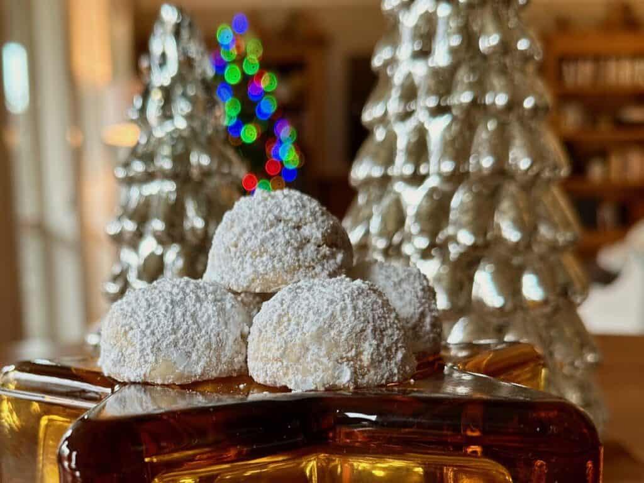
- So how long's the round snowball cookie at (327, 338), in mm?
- approximately 34 millimeters
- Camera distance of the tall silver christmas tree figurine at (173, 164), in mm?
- approximately 349 millimeters
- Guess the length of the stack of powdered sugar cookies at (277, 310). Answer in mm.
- approximately 73 millimeters
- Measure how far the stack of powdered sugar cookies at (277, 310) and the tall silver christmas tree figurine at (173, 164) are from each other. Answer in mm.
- approximately 131 millimeters
